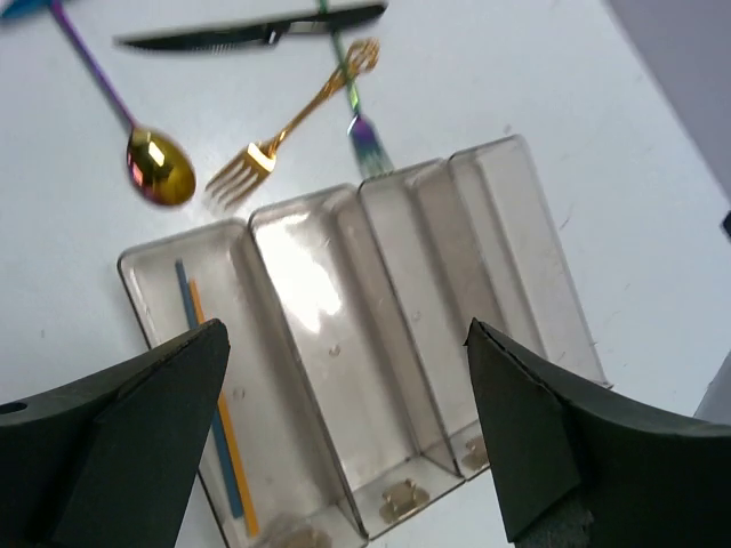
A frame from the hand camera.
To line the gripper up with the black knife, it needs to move 75 mm left.
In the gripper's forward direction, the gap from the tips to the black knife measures 293 mm.
